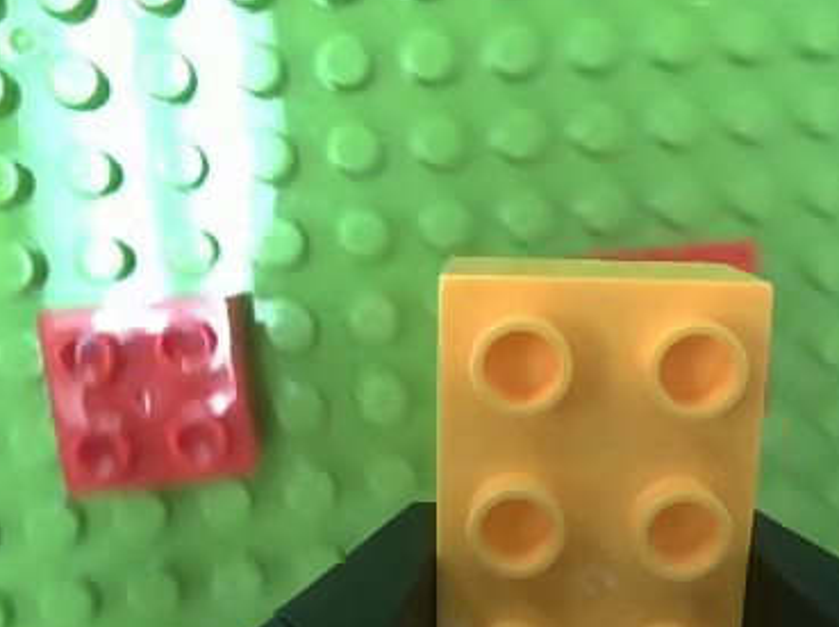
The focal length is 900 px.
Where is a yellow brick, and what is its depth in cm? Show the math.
Location: (599, 380)
Edges: (440, 555), (745, 561)
Apparent span = √((745 − 440)² + (561 − 555)²) = 305 px
Physical span ≈ 3.1 cm
Distance from the camera = focal length × physical span ÷ apparent span = 900 × 3.1 ÷ 305 = 9.1 cm
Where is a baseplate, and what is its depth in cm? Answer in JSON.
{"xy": [144, 69], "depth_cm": 16.5}
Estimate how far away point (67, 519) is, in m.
0.173
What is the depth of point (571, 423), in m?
0.086
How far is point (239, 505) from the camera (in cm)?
17.9
